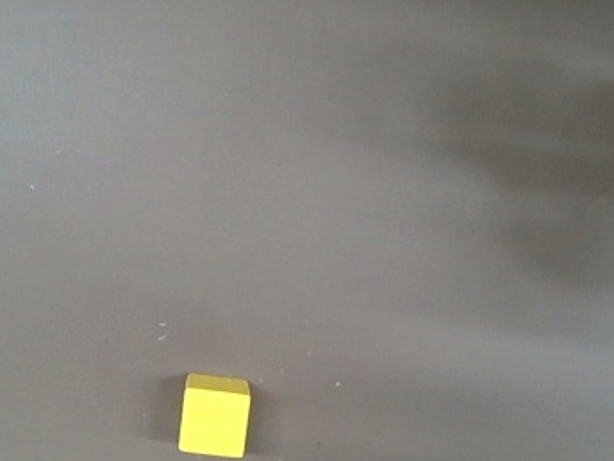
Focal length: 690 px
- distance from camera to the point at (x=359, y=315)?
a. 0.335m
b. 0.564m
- b. 0.564m
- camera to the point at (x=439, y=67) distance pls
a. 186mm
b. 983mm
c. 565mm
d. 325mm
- c. 565mm
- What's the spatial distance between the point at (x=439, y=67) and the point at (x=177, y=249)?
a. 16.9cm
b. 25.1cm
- b. 25.1cm
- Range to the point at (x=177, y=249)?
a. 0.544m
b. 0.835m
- a. 0.544m
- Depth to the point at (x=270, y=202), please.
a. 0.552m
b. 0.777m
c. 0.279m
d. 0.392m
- a. 0.552m
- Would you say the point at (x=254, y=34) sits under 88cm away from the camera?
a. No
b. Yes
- b. Yes
